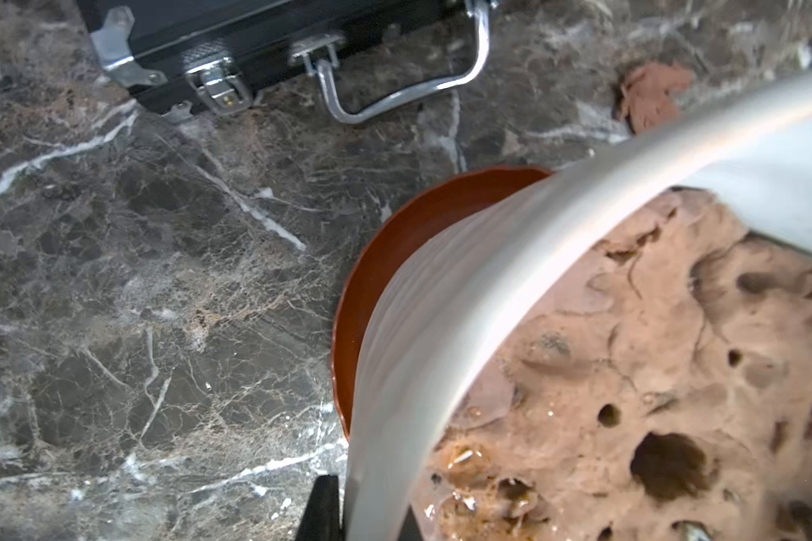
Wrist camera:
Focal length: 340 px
* **L/R of the black case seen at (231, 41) w.r.t. gripper:** left
* **lateral move to align with the metal handle:** right by 38 millimetres
* **depth to the metal handle:** 211 millimetres
